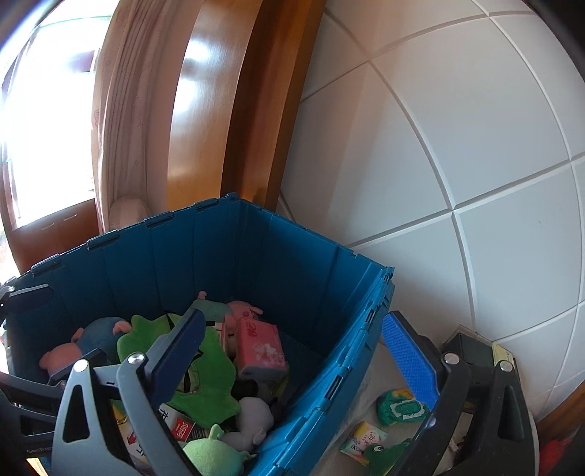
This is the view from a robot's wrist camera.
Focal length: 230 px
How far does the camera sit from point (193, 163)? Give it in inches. 23.3 inches
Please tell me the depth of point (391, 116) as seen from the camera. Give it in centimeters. 42.4 centimeters
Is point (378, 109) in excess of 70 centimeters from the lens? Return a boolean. False
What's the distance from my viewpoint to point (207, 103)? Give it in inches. 19.3 inches
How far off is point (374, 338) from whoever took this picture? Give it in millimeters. 258 millimeters
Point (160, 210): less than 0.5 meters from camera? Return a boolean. False
